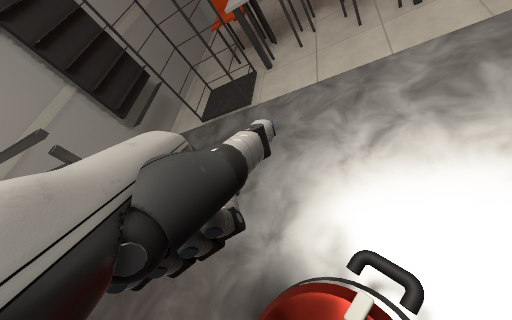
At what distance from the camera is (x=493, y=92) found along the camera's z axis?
27.7 centimetres

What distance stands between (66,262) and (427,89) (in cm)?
39.0

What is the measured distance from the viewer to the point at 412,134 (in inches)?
11.76

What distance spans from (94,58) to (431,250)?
240.4cm

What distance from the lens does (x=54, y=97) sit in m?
1.791

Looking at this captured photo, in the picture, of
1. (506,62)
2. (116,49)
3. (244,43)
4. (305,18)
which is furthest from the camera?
(244,43)

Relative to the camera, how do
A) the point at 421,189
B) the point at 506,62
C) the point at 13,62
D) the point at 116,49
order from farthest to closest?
the point at 116,49
the point at 13,62
the point at 506,62
the point at 421,189

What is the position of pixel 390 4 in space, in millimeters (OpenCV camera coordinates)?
(1028, -1188, 1930)

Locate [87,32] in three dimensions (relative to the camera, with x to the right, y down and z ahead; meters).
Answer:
(-1.309, -0.990, 1.962)

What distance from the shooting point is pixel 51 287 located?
63 millimetres

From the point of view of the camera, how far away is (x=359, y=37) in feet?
6.223

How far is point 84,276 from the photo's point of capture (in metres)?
0.071

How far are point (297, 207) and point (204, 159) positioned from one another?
21.9cm

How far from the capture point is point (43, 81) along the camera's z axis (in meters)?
1.754

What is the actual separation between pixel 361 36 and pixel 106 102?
201.5cm

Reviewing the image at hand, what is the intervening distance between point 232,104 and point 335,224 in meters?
2.060

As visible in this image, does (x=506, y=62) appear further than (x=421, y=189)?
Yes

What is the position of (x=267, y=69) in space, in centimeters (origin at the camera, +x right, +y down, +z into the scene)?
(10.6, -83.5, 233.0)

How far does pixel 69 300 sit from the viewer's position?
0.223 feet

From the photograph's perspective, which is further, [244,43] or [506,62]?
[244,43]

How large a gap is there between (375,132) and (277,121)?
168mm

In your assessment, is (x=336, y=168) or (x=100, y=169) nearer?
(x=100, y=169)

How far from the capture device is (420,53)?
0.363 metres
